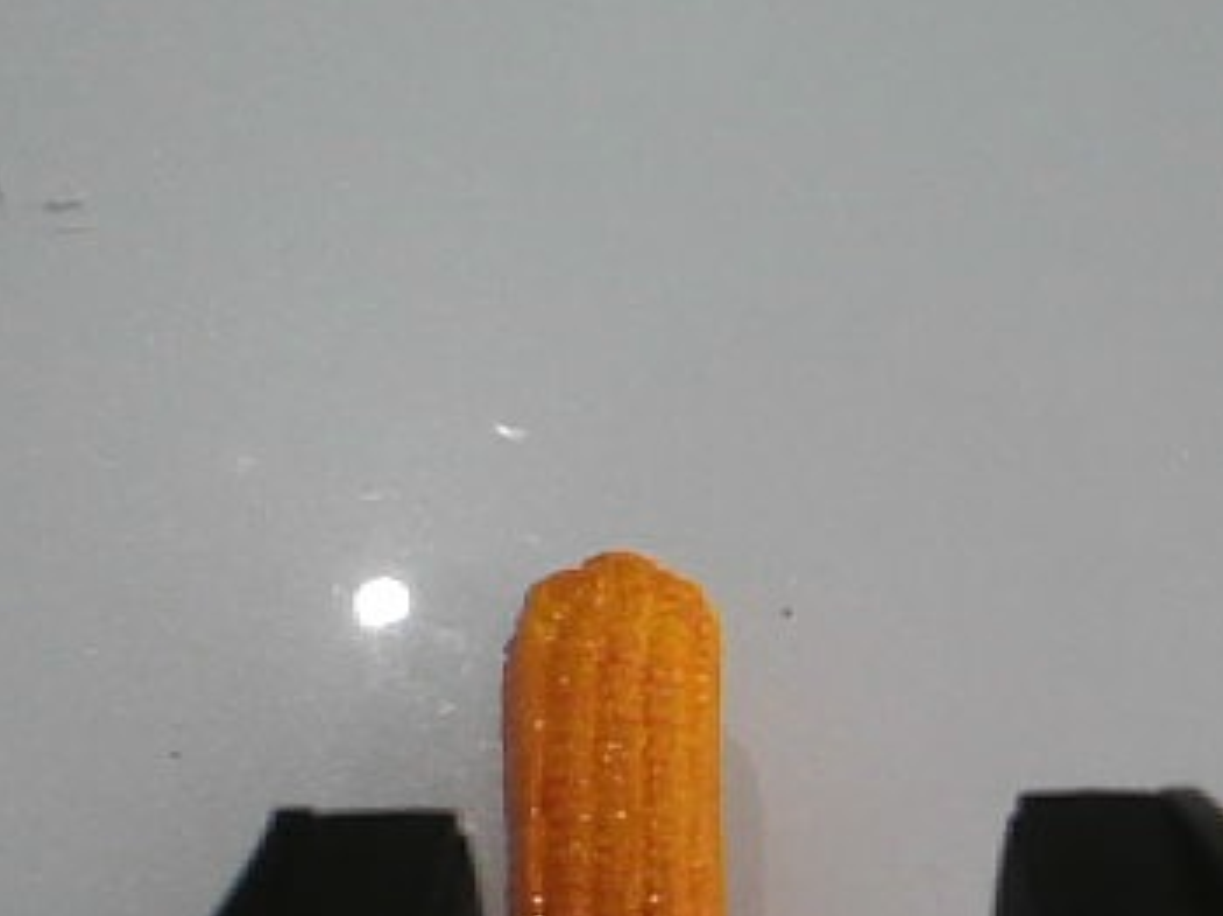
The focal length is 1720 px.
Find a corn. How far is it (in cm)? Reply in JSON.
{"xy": [616, 648], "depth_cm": 34.9}
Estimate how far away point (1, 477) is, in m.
0.42
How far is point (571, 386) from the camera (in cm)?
44.1
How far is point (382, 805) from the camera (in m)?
0.37
